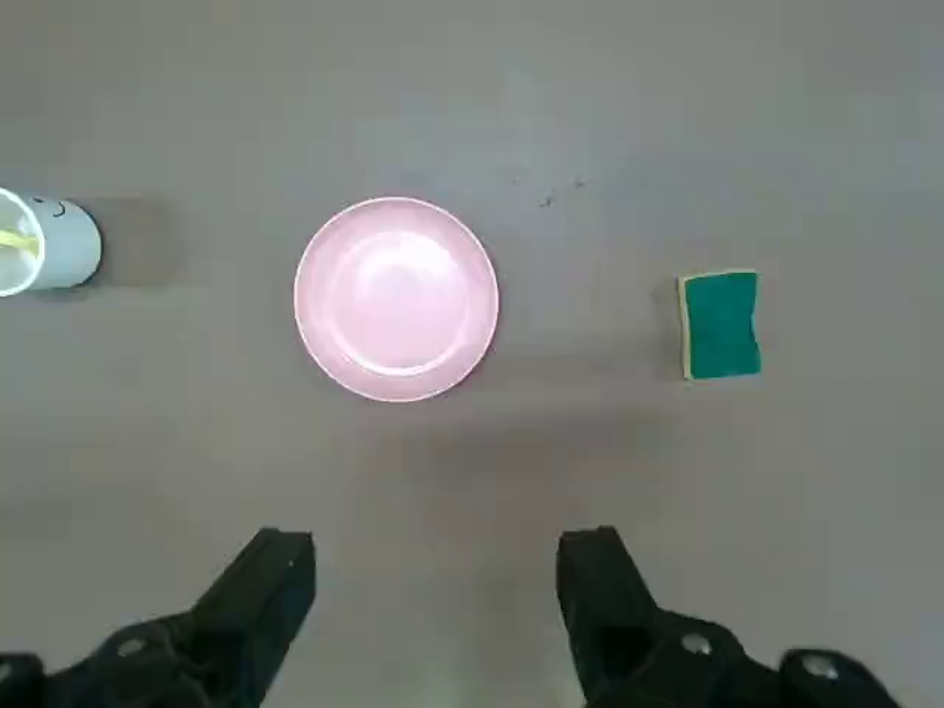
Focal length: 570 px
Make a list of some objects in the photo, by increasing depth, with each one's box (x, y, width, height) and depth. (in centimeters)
yellow stick: [0, 230, 38, 27]; 51.3 cm
white cup: [0, 187, 102, 109]; 53.1 cm
green sponge: [678, 270, 83, 111]; 54.8 cm
pink plate: [295, 198, 204, 203]; 57.2 cm

